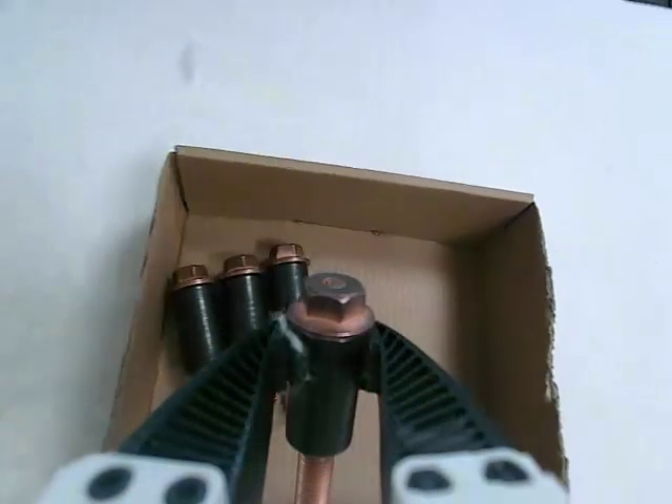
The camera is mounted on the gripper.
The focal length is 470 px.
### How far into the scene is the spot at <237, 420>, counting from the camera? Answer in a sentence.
In this image, the depth of the spot at <237, 420> is roughly 0.091 meters.

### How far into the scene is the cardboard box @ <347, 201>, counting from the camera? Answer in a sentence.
In this image, the depth of the cardboard box @ <347, 201> is roughly 0.215 meters.

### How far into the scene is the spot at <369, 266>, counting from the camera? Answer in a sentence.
In this image, the depth of the spot at <369, 266> is roughly 0.237 meters.

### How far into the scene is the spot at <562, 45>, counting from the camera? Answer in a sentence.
In this image, the depth of the spot at <562, 45> is roughly 0.321 meters.

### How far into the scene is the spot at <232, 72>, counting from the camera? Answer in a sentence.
In this image, the depth of the spot at <232, 72> is roughly 0.262 meters.

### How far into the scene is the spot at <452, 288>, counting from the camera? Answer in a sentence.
In this image, the depth of the spot at <452, 288> is roughly 0.242 meters.

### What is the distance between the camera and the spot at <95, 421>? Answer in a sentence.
The image puts the spot at <95, 421> at a depth of 0.195 meters.

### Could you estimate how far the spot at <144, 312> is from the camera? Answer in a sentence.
The distance between the lens and the spot at <144, 312> is 0.173 meters.

